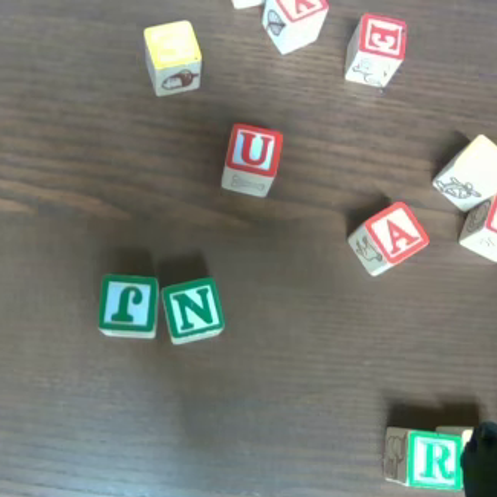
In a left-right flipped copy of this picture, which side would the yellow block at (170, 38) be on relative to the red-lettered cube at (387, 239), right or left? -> right
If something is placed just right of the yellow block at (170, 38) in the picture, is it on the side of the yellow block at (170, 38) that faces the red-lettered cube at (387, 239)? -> yes
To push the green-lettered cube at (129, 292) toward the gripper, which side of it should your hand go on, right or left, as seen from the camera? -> left
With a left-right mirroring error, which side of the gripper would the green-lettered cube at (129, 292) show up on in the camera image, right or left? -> right
